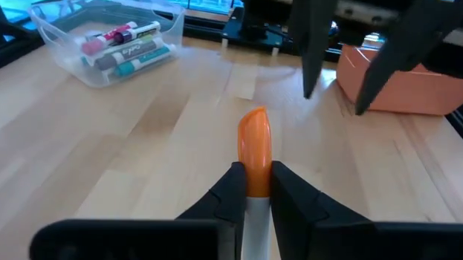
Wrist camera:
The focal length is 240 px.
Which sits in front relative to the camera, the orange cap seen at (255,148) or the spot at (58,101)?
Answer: The orange cap seen at (255,148).
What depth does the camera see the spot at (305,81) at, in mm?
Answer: Maybe 154 mm.
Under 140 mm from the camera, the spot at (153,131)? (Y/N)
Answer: N
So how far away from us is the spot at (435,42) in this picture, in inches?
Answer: Looks like 5.9 in.
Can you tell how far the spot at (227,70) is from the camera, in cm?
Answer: About 43.7 cm from the camera.
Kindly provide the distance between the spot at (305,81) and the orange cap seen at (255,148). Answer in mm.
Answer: Approximately 74 mm.
